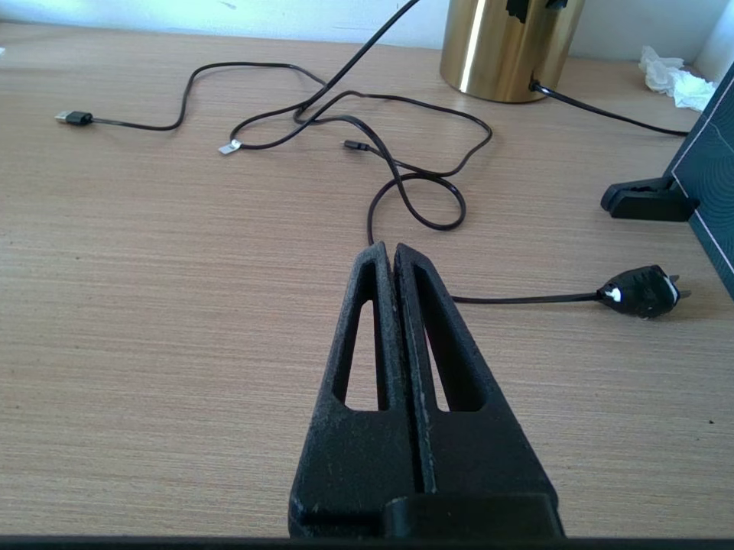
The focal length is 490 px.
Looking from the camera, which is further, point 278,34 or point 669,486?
point 278,34

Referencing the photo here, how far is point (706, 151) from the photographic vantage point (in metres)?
0.37

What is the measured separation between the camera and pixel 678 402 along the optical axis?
278 millimetres

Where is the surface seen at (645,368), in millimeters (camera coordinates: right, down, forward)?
(162, 54, 292)

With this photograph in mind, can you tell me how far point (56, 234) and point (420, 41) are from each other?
1.408 feet

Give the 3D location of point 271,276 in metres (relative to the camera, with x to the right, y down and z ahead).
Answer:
(-0.062, 0.001, 0.319)

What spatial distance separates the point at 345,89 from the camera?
49.0 centimetres

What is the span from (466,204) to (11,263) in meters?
0.32

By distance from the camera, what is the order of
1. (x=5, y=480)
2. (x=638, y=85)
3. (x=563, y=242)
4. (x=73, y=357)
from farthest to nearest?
(x=638, y=85) → (x=563, y=242) → (x=73, y=357) → (x=5, y=480)

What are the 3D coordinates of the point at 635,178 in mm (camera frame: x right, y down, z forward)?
(222, -80, 416)

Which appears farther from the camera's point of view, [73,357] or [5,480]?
[73,357]

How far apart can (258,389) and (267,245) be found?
0.362 ft

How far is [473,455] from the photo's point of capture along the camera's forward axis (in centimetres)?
7.3

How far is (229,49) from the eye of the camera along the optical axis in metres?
0.54

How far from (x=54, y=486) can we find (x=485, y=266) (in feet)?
0.90

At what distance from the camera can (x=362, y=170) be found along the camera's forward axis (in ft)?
1.31

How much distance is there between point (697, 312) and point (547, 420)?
0.14 meters

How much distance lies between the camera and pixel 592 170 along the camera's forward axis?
16.49 inches

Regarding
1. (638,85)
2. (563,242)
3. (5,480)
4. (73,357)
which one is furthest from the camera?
(638,85)

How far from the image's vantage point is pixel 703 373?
0.29 metres

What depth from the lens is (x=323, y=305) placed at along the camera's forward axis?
0.31 m

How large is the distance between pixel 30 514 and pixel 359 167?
1.008 feet

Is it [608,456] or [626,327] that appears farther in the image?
[626,327]
